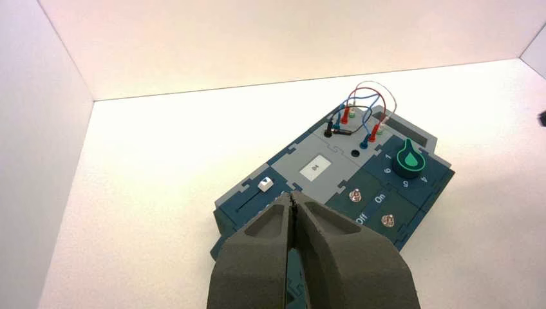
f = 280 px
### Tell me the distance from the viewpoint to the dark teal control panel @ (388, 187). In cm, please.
40.8

